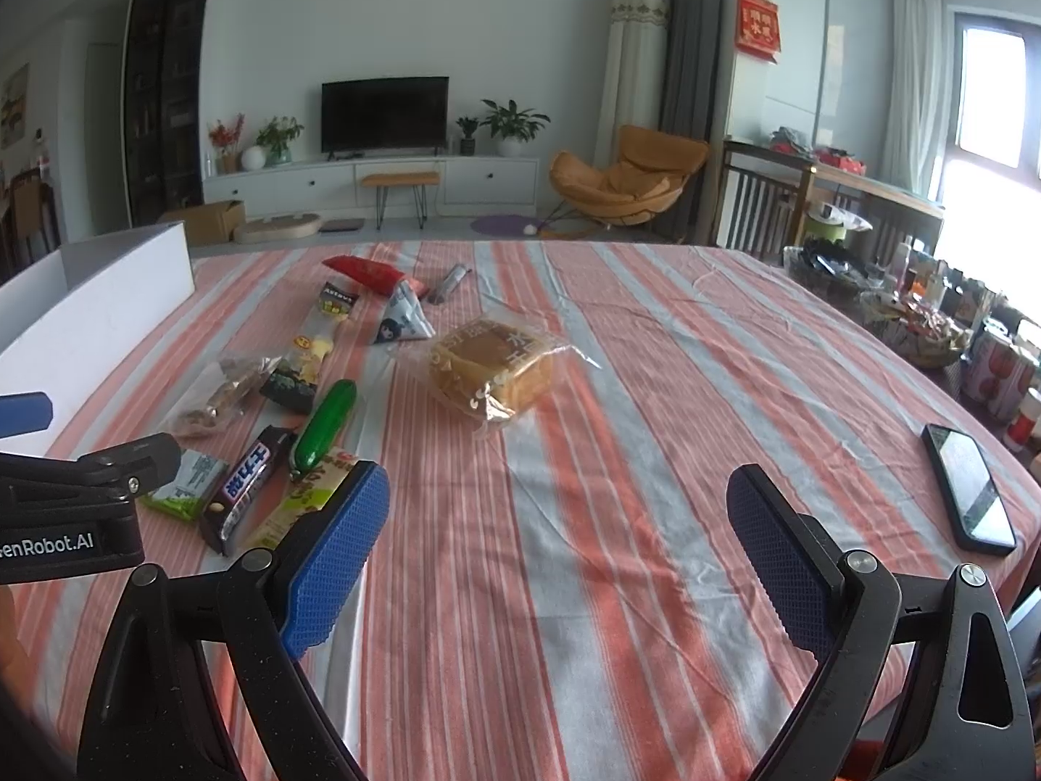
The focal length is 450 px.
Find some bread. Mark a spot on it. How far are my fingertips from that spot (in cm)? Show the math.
Where the fingertips would meet: at (558, 468), depth ≈ 12.9 cm
Bread: at (488, 368), depth ≈ 28.6 cm
Forward = object depth - fingertip depth = 28.6 - 12.9 = 15.7 cm
Right of the fingertips ≈ -4.4 cm
Down from the fingertips ≈ -2.1 cm
Distance = √(forward² + right² + down²) = √(15.7² + (-4.4)² + (-2.1)²) = 16.4 cm
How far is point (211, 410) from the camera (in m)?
0.236
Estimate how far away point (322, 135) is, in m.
2.438
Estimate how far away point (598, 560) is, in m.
0.212
